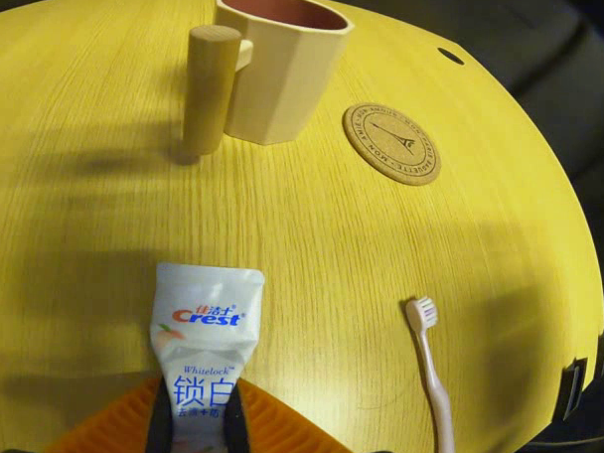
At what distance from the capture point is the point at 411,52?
0.393 meters

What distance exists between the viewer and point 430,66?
1.278 feet

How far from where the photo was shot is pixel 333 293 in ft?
0.599

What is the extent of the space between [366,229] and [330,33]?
0.446 ft

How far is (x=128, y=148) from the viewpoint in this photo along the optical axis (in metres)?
0.180

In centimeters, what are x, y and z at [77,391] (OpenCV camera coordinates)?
(-10.7, 9.7, 11.0)

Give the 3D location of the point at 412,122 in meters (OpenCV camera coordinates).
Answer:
(0.115, -0.113, 0.286)

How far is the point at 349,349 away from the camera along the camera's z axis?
172 millimetres

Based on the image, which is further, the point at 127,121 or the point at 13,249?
the point at 127,121

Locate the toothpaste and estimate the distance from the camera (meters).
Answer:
(204, 353), 0.119 meters

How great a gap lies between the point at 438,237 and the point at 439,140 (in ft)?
0.413

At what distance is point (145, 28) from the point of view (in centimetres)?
25.3

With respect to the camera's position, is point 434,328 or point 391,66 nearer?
point 434,328

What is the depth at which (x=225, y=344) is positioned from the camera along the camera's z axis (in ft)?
0.405

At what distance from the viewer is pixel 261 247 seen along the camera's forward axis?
17.9 cm

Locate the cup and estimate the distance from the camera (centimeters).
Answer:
[284, 65], 14.9 centimeters

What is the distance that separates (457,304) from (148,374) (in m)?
0.213

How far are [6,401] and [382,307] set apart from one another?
23.3 centimetres

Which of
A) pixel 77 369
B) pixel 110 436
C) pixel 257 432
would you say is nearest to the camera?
pixel 110 436
